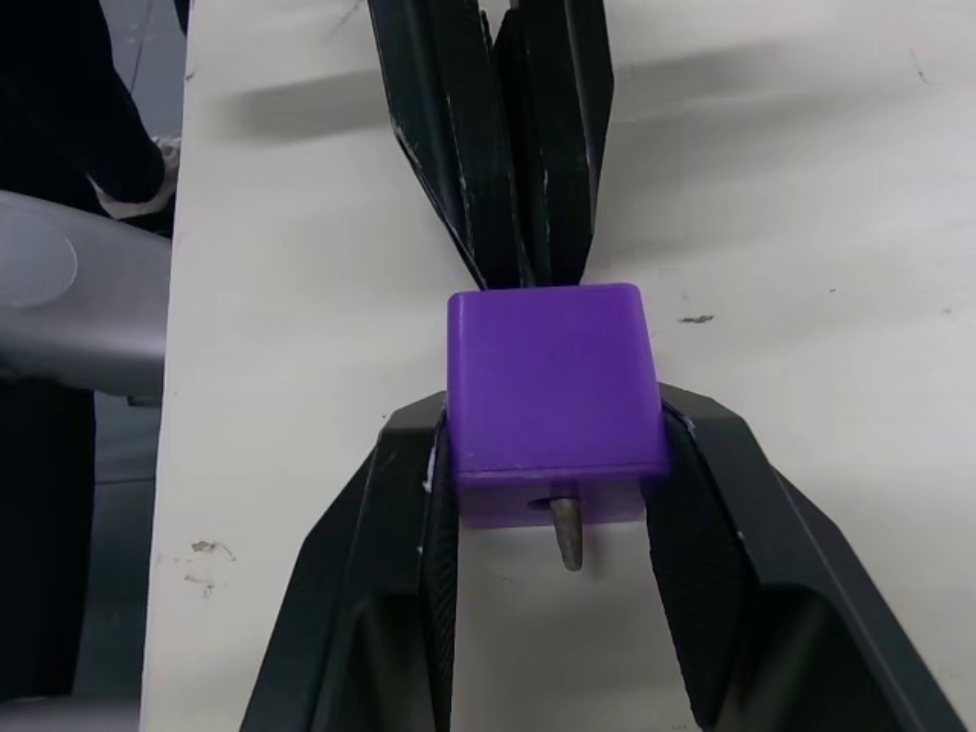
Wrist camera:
Query: need width of the purple block
Report lengths in cm. Return JSON.
Result: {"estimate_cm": 2.8}
